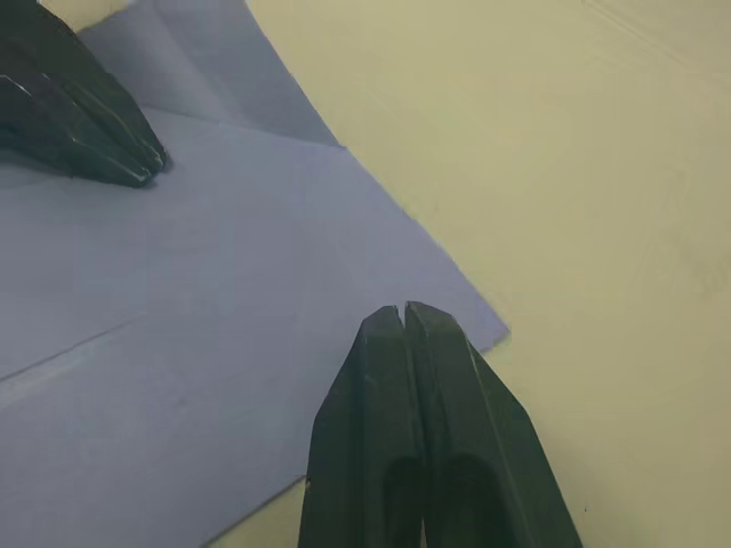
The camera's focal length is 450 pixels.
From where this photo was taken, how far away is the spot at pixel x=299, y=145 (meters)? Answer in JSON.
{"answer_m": 0.141}

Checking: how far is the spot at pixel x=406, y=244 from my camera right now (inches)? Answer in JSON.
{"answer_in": 4.7}

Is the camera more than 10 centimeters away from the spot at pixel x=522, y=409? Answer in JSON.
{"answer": false}

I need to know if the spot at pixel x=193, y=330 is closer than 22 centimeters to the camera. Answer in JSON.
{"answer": true}

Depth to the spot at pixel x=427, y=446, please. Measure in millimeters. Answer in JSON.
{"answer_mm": 61}

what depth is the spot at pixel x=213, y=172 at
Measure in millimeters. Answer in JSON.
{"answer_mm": 131}

